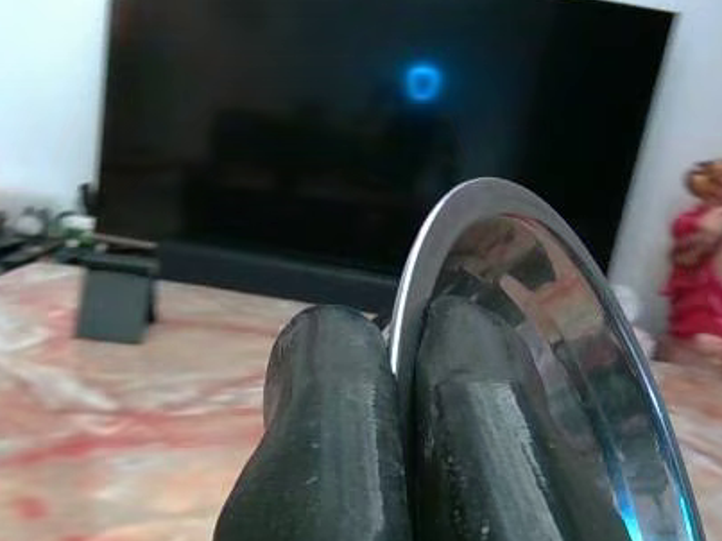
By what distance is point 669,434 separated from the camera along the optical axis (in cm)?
19.8

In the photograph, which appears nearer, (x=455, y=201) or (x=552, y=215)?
(x=455, y=201)

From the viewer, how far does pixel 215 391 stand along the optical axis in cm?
60.7

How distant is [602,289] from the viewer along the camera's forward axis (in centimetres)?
19.2

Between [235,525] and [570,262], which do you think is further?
[570,262]

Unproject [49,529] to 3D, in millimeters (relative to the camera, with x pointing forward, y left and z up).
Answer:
(392, 174, -145)

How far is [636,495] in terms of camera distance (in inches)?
7.75

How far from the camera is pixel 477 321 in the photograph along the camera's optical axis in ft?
0.320

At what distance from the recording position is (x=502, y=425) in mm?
69

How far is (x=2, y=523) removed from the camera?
1.278ft

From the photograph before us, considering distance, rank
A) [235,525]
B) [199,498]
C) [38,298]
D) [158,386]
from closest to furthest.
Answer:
1. [235,525]
2. [199,498]
3. [158,386]
4. [38,298]

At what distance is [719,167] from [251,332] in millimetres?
1109

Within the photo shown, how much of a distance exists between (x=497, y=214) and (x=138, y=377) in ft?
1.699

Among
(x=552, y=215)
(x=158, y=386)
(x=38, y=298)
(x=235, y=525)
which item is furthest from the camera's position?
(x=38, y=298)

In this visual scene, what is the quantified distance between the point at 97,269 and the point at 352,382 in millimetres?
665

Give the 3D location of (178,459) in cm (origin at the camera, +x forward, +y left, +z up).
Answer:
(48.8, 12.5, -13.0)

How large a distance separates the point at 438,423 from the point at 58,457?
45.9 cm

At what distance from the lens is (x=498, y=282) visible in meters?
0.178

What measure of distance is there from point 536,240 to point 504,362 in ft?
0.309

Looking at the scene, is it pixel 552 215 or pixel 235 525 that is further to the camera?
pixel 552 215

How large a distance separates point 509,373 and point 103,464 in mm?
442

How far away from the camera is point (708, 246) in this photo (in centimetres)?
140.3

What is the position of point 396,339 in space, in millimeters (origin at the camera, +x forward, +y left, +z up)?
(96, -5, -9)
